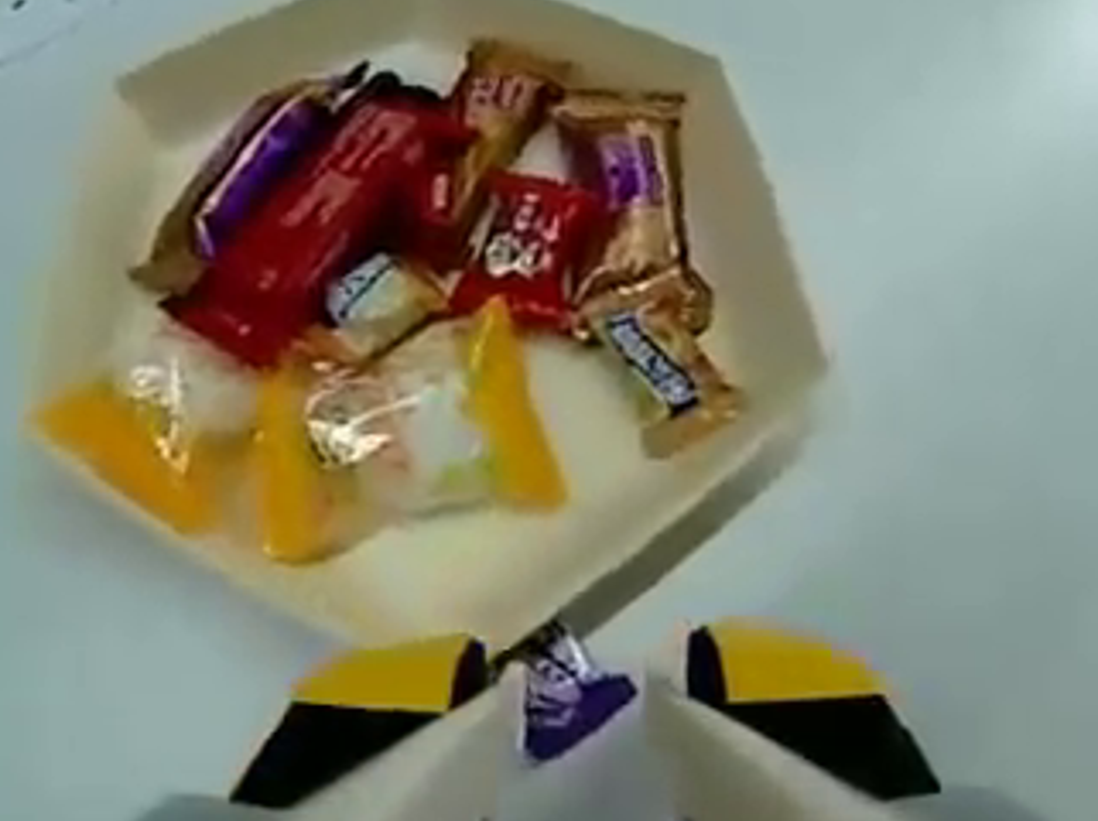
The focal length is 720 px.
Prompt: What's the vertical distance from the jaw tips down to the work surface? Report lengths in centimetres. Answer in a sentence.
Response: The fingertips are 4.1 centimetres off the work surface.

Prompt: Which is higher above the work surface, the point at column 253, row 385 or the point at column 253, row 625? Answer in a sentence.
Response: Of the point at column 253, row 385 and the point at column 253, row 625, the point at column 253, row 385 is higher.

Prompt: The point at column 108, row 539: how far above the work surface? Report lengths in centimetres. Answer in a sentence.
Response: Relative to the work surface, the height of the point at column 108, row 539 is 0.0 centimetres.

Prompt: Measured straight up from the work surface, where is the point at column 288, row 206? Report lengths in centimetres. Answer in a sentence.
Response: Relative to the work surface, the height of the point at column 288, row 206 is 3.2 centimetres.

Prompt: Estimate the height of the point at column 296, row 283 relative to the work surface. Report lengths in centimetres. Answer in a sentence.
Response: The point at column 296, row 283 is 3.2 centimetres above the work surface.

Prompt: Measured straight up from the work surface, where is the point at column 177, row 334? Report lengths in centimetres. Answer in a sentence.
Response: The point at column 177, row 334 is 2.8 centimetres above the work surface.

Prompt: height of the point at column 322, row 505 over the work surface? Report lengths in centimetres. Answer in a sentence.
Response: The point at column 322, row 505 is 2.1 centimetres above the work surface.

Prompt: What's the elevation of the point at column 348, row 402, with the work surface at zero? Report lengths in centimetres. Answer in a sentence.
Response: Measured up from the work surface, the point at column 348, row 402 is at 2.6 centimetres.

